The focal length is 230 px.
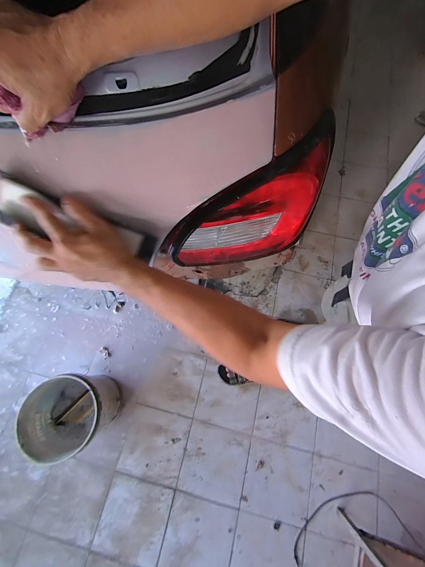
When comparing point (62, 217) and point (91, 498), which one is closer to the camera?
point (62, 217)

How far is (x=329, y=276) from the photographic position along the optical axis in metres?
1.349

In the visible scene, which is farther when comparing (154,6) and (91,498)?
(91,498)

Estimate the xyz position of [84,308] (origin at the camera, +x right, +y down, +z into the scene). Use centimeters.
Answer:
(-72.4, 14.4, 131.1)

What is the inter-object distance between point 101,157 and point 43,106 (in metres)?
0.073

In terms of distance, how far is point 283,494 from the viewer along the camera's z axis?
106.2 centimetres

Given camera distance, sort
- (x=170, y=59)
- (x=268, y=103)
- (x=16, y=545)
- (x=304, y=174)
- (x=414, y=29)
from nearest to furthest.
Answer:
(x=170, y=59), (x=268, y=103), (x=304, y=174), (x=16, y=545), (x=414, y=29)

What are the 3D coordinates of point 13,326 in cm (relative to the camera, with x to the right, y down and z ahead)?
(-109.9, 23.7, 128.5)

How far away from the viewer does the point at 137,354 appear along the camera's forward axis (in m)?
1.238

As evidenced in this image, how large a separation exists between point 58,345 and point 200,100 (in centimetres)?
139.0

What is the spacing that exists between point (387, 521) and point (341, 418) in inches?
55.52

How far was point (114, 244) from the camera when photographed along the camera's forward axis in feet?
1.090

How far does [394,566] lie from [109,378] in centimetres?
131.2

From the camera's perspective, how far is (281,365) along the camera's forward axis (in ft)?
0.797

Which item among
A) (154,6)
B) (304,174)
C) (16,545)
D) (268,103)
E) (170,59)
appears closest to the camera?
(154,6)

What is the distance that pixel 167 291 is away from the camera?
0.316 m

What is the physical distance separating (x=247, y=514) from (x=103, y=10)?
5.116 feet

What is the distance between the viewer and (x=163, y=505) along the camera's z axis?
1057mm

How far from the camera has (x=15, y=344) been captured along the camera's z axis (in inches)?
49.58

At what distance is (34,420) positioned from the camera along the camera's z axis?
0.944m

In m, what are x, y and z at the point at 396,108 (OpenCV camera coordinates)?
(1.520, -1.445, 1.921)

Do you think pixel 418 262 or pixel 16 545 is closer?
pixel 418 262

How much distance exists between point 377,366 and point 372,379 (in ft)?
0.033
